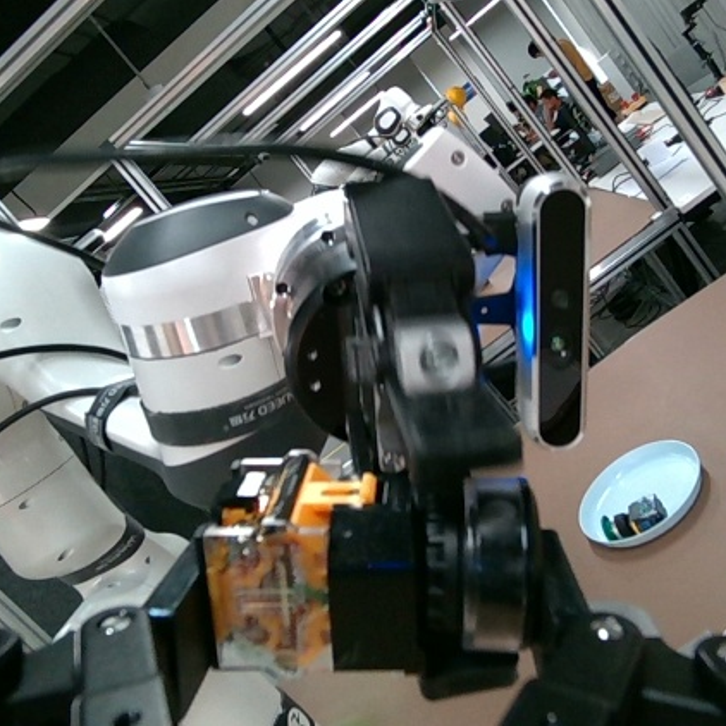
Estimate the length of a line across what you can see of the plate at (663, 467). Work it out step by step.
Physical span ≈ 18.0 cm
Opposite edges: (586, 533), (697, 458)
Apparent span = sqrt((697 - 586)^2 + (533 - 458)^2) = 134 px
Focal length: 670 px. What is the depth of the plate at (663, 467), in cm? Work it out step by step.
Distance = focal length * physical span / apparent span = 670 * 18.0 / 134 = 90.0 cm
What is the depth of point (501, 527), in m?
0.129
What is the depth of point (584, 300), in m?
0.197
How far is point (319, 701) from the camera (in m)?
1.027
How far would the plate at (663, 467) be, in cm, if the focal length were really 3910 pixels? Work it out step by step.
Distance = focal length * physical span / apparent span = 3910 * 18.0 / 134 = 525.2 cm
